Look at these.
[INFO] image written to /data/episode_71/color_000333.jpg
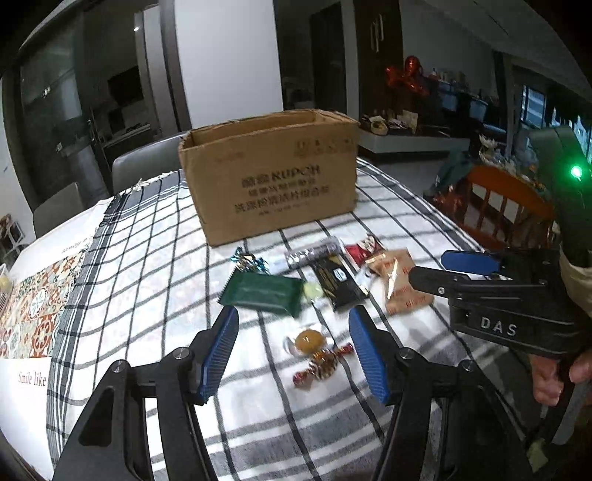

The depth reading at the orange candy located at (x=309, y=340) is 19.9cm.
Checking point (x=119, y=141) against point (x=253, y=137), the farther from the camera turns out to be point (x=119, y=141).
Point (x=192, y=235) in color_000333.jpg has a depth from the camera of 35.6cm.
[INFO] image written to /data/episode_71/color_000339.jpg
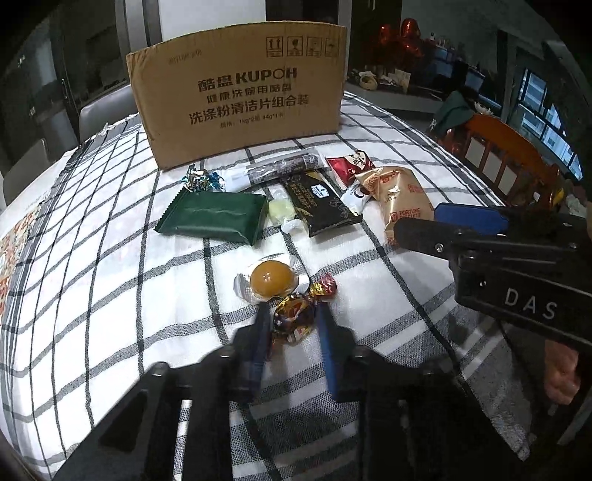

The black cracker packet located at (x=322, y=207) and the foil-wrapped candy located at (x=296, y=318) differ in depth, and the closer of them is the foil-wrapped candy.
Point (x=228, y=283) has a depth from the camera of 14.6cm.
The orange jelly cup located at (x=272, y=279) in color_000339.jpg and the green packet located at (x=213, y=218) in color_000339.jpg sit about 7.3cm from each other.
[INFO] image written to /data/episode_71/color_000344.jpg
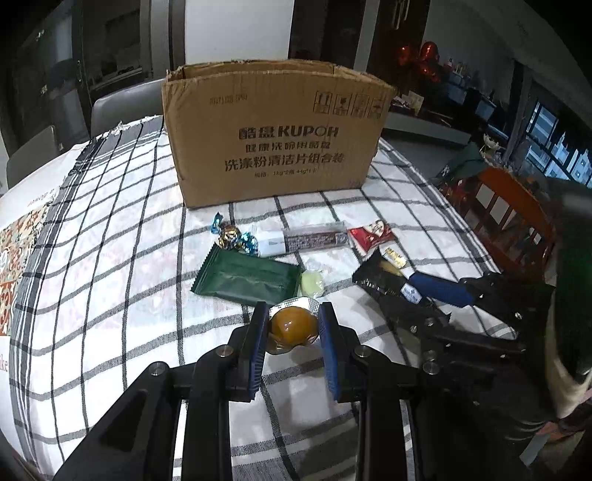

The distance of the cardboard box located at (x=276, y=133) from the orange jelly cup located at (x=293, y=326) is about 17.8cm.
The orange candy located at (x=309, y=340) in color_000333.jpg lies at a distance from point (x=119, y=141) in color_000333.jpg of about 361.8cm.
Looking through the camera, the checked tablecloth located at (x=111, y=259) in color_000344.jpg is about 19.7cm away.
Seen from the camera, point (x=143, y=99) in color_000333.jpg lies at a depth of 228.9cm.
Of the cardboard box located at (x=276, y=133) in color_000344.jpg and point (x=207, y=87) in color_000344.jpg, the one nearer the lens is point (x=207, y=87) in color_000344.jpg.
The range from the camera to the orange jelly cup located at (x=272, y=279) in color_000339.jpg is 13.4cm.
